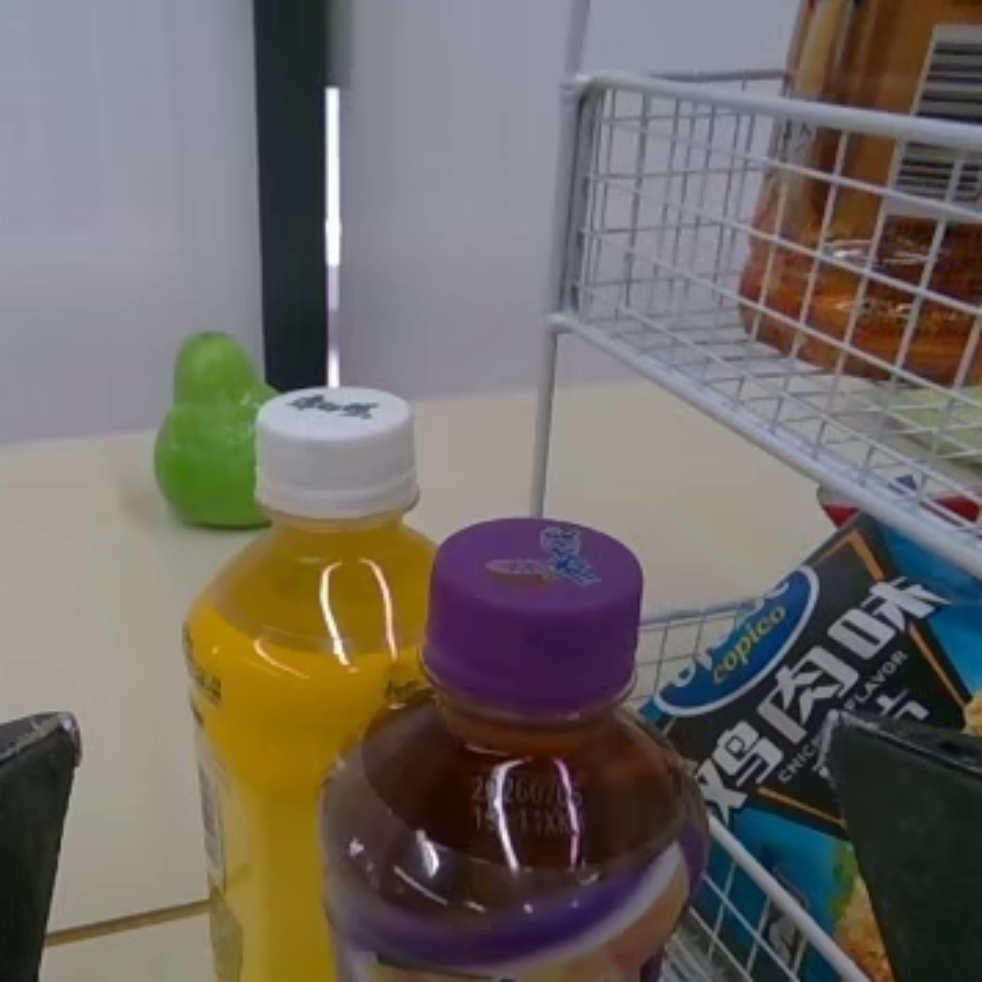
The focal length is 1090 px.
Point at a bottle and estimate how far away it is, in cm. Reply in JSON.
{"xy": [514, 828], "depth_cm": 15.3}
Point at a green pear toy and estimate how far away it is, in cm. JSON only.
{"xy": [208, 428], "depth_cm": 49.1}
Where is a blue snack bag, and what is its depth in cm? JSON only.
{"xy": [875, 627], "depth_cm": 24.7}
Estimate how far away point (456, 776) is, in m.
0.158
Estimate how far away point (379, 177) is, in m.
0.721
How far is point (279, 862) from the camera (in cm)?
22.2
